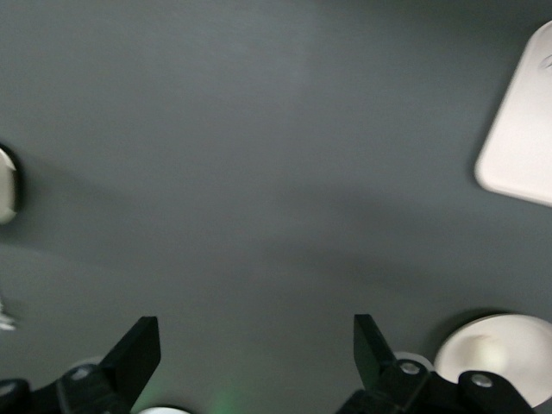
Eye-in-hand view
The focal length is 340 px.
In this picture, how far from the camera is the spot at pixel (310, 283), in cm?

Approx. 54.7 centimetres

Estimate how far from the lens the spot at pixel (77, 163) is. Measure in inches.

Approx. 20.4 inches

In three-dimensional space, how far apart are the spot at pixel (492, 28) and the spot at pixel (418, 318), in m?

Approx. 0.431 metres

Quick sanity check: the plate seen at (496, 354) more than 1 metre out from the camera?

Nope

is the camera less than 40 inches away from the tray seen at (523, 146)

Yep

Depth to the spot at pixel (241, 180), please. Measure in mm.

Approx. 505 millimetres

